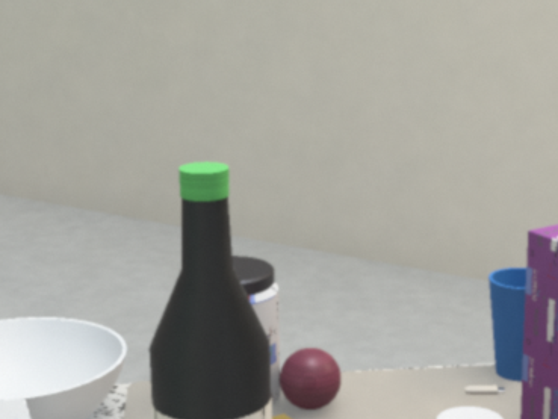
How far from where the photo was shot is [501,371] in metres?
1.186

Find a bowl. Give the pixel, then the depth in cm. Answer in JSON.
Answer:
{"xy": [17, 369], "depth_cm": 117.7}

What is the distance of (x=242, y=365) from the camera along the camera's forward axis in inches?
29.59

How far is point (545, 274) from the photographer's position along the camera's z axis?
0.949m

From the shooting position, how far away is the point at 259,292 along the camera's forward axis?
3.585ft
